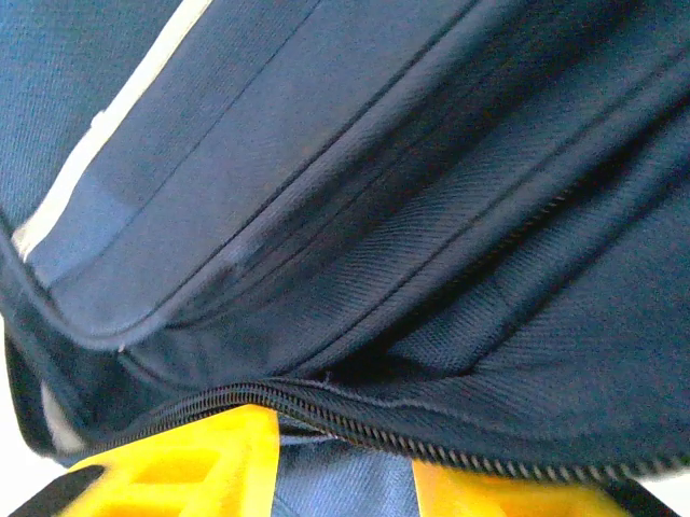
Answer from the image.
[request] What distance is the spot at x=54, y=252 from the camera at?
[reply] Around 5.5 in.
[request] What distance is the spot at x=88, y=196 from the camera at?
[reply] Around 5.0 in.
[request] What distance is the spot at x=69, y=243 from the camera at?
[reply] Around 5.3 in.
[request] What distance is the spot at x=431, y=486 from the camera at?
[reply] Around 2.9 in.
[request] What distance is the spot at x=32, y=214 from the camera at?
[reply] Around 5.5 in.
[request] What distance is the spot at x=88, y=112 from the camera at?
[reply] Around 4.9 in.
